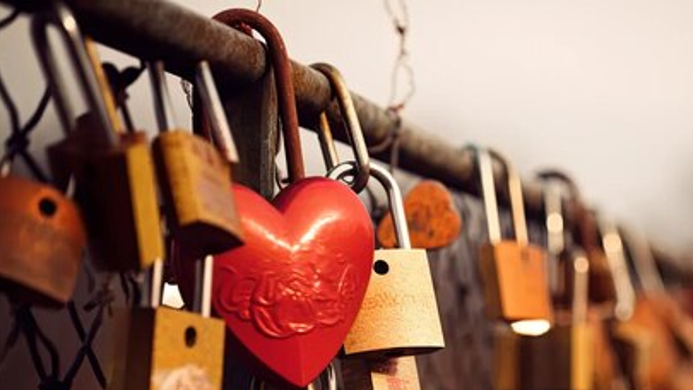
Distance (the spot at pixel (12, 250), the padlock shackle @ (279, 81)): 15.3 cm
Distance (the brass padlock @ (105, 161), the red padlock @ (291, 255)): 8.2 cm
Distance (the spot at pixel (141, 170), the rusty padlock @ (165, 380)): 5.3 cm
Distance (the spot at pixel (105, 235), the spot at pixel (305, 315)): 7.9 cm
